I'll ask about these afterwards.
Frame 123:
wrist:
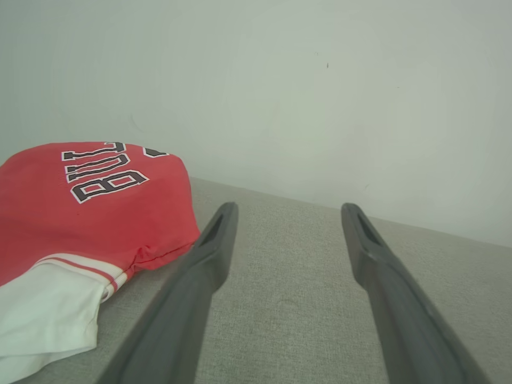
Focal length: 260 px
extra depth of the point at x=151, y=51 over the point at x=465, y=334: 12 inches
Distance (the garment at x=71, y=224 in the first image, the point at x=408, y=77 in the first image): 25 inches
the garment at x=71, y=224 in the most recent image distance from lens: 10 inches
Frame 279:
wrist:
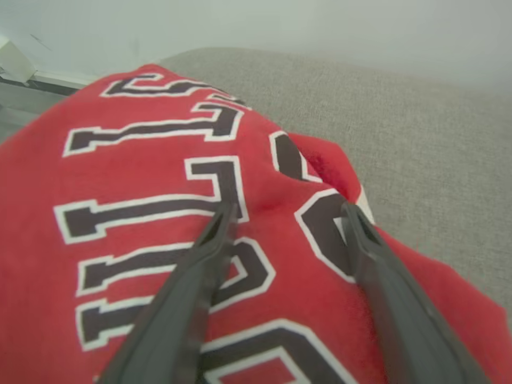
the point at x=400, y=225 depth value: 5 inches
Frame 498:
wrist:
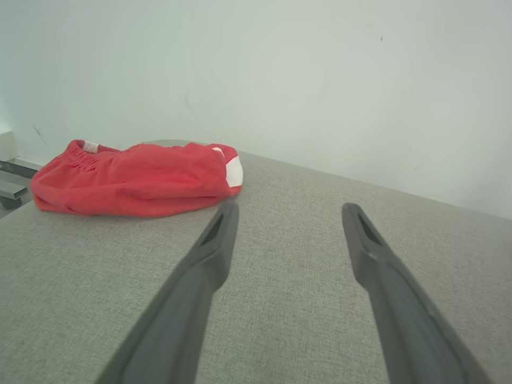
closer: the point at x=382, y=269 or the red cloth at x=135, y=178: the point at x=382, y=269
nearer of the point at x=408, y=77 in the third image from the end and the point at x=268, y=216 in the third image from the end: the point at x=268, y=216 in the third image from the end
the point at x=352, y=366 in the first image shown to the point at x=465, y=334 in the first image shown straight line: 6 inches
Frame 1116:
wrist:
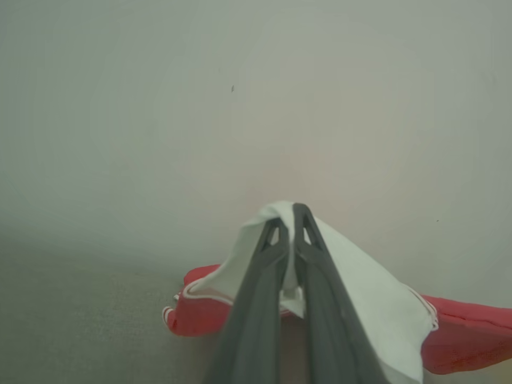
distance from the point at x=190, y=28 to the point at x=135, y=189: 10 inches
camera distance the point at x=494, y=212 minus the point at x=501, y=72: 6 inches
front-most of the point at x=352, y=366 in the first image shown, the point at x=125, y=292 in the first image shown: the point at x=352, y=366 in the first image shown
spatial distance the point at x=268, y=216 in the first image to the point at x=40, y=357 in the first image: 11 inches
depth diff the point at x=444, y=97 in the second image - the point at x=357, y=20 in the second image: -5 inches
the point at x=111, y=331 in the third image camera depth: 8 inches
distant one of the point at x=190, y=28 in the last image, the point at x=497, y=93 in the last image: the point at x=497, y=93 in the last image
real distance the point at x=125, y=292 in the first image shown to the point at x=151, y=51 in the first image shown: 20 inches
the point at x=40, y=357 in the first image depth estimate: 8 inches
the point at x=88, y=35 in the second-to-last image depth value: 25 inches
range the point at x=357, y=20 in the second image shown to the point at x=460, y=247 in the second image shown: 13 inches
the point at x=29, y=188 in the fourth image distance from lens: 16 inches
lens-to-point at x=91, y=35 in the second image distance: 21 inches
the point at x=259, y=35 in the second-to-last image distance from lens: 22 inches
